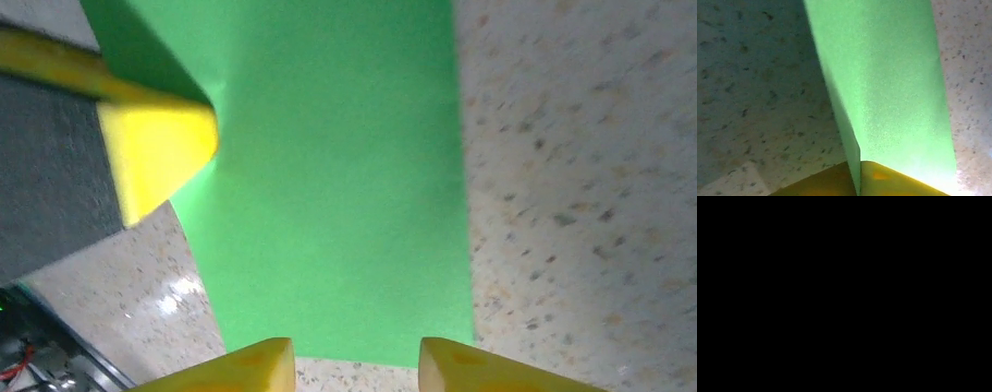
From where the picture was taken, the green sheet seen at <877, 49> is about 11.4 cm away.
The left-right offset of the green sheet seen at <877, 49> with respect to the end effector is 0.7 cm to the right.
